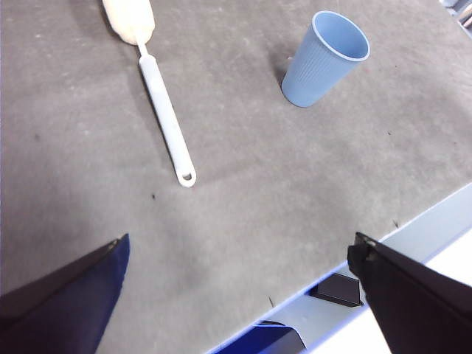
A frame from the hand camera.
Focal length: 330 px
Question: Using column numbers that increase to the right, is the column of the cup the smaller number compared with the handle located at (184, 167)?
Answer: No.

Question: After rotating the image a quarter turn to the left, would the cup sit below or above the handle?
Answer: Above.

